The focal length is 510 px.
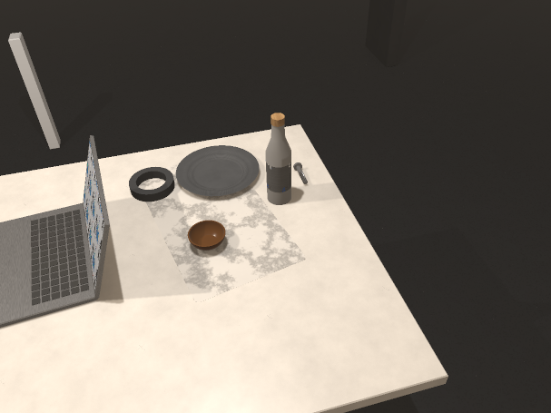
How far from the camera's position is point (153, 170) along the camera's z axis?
130.4 cm

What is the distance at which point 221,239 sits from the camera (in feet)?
3.71

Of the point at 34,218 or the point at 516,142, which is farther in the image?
the point at 516,142

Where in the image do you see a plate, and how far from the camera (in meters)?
(217, 171), 1.328 meters

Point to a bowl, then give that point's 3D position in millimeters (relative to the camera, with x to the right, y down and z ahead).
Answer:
[206, 235], at (-157, 66, 1149)

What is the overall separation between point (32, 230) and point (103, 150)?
1494mm

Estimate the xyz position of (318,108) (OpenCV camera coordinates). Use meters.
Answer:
(0.239, -0.552, 2.841)

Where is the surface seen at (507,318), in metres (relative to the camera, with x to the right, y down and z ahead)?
(0.810, 0.389, 1.767)

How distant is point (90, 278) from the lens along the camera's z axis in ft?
3.45

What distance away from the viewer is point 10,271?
1.07m

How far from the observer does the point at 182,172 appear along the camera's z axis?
4.297ft

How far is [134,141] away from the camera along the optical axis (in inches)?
103.76

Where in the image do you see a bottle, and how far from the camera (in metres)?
(279, 163), 1.145 metres

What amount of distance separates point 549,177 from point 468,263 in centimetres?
73.6

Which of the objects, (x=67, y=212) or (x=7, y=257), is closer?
(x=7, y=257)

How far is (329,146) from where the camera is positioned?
256.2 cm

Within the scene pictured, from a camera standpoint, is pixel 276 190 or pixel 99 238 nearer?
pixel 99 238

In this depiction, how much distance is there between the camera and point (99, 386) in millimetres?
881

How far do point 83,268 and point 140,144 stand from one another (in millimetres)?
1630

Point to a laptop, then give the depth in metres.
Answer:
(49, 257), 1.097 metres

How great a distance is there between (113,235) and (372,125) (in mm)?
1844
